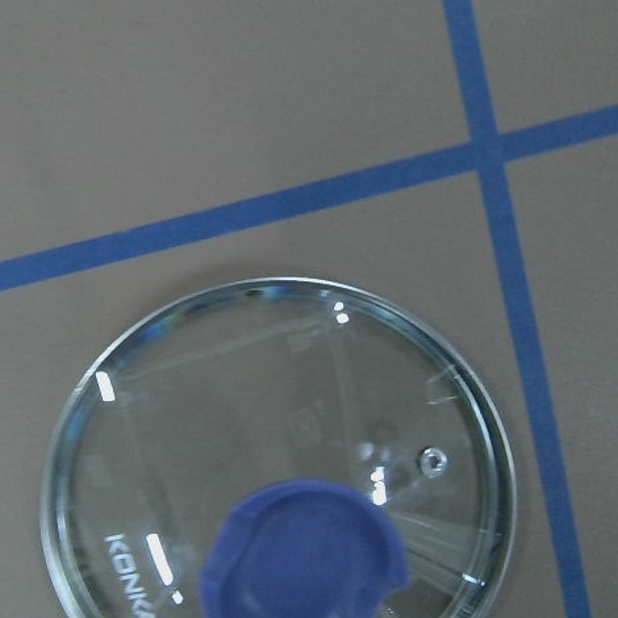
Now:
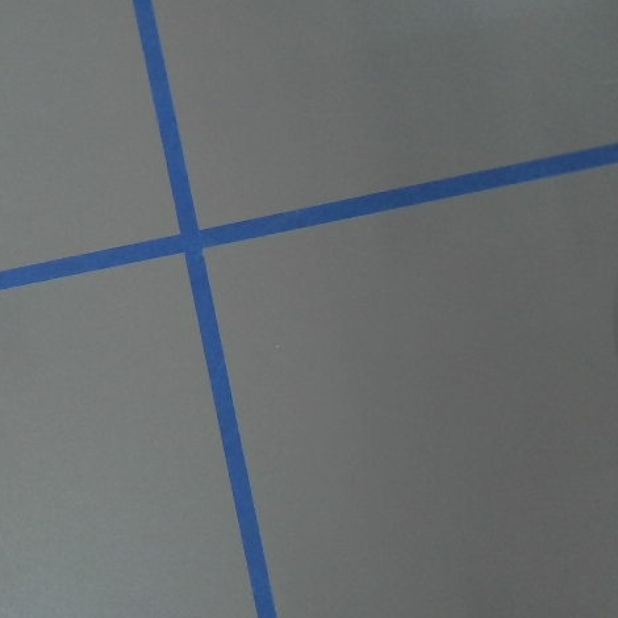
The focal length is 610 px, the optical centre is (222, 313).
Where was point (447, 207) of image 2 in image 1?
out of view
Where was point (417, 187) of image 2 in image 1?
out of view
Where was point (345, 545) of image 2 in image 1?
out of view
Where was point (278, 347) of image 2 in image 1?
out of view
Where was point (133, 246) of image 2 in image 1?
out of view
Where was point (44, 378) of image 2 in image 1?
out of view
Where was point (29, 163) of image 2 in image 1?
out of view
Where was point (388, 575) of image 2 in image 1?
out of view
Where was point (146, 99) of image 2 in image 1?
out of view
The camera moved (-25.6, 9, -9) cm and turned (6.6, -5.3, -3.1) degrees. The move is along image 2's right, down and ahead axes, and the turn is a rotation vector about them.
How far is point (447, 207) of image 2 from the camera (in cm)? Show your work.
Same point in image 1: out of view, so can't triangulate
Estimated depth: about 32.4 cm
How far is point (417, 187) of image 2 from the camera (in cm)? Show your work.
Same point in image 1: out of view, so can't triangulate
Estimated depth: about 32.4 cm
